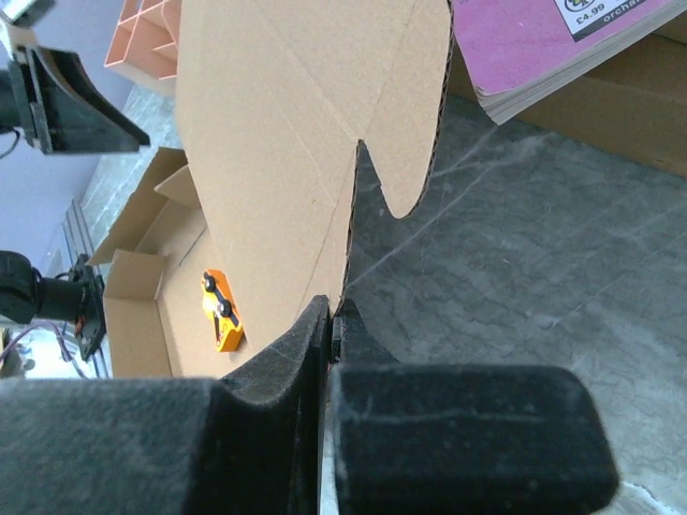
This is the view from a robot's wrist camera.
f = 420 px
(1) Give me the range from the camera to the surface at (286, 366).
(1) 6.1 cm (2) 8.5 cm
Solution: (2) 8.5 cm
(2) From the camera's viewpoint, is the car at (221, 311) closer in than the surface at (643, 18)?
(1) Yes (2) No
Solution: (2) No
(3) Find the depth of the lid at (290, 138).
(1) 8.7 cm (2) 4.1 cm (3) 18.6 cm
Solution: (3) 18.6 cm
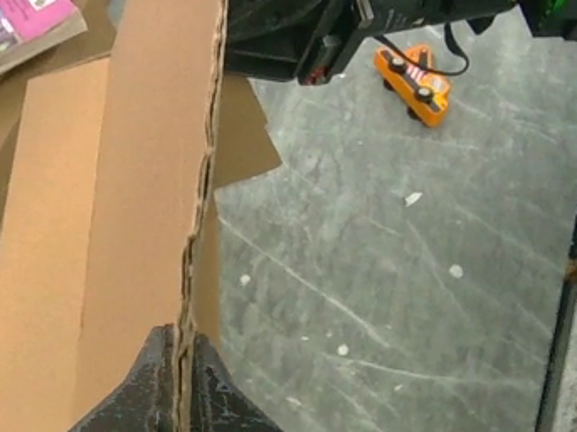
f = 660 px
(4) Give me the range from the camera to the surface at (414, 372).
(1) 203.1 cm (2) 47.7 cm (3) 98.4 cm
Solution: (2) 47.7 cm
(5) From the camera's viewpoint, is the small orange toy at (414, 83) closer in than the surface at (513, 421)?
(1) Yes (2) No
Solution: (2) No
(6) Find the depth of the surface at (564, 49).
(1) 13.7 cm (2) 134.8 cm (3) 62.8 cm (4) 29.3 cm
Solution: (3) 62.8 cm
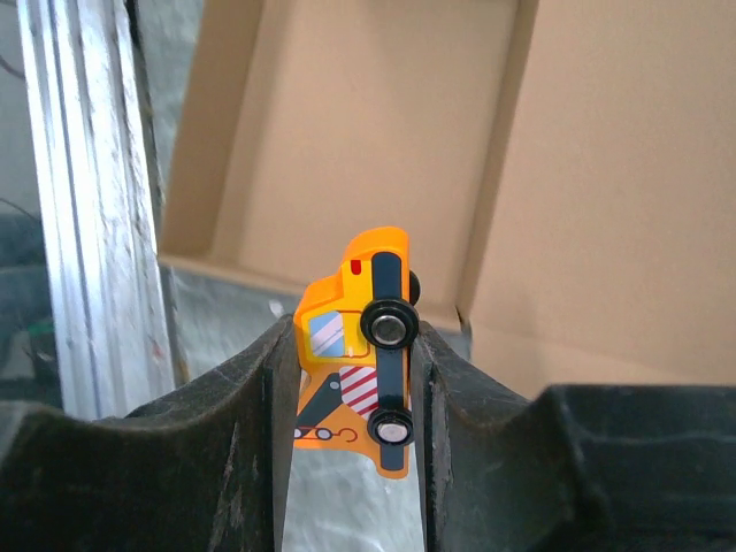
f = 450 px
(7) Give me the range from the camera to the box at (346, 115).
(1) 31.2 cm (2) 46.7 cm (3) 20.9 cm (4) 14.0 cm
Solution: (1) 31.2 cm
(8) From the camera's viewpoint, is the surface at (140, 469) closer in than the small orange toy truck at (358, 334)?
(1) No (2) Yes
Solution: (2) Yes
(9) Find the depth of the surface at (423, 150).
(1) 30.4 cm (2) 20.9 cm (3) 14.3 cm
Solution: (1) 30.4 cm
